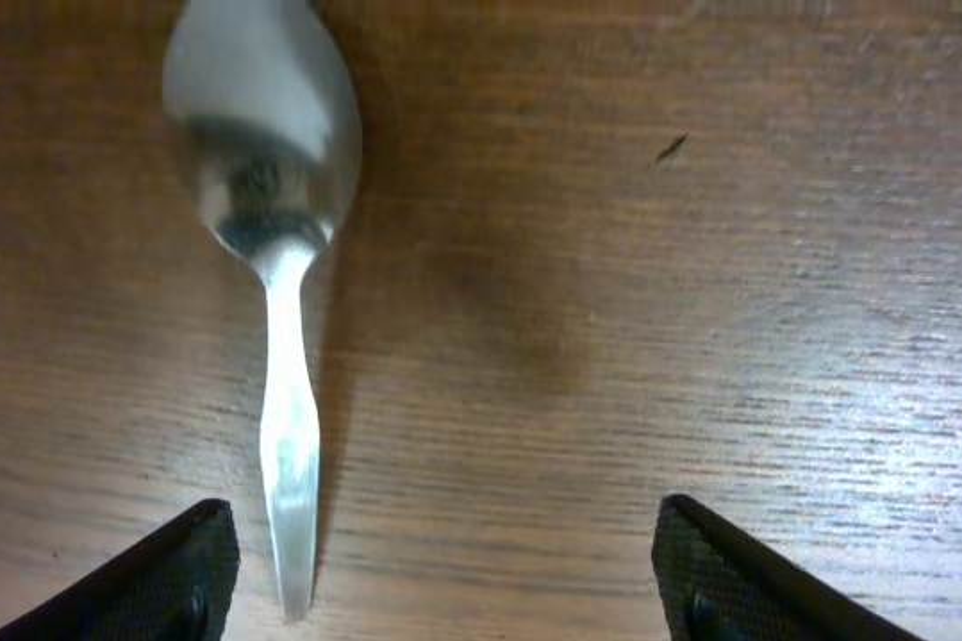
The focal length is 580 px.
What distance separates the spoon at (259, 99) from the camera? Give it in centimetres. 8.6 centimeters.
Does the spoon at (259, 99) lie left or right of the jaws? Left.
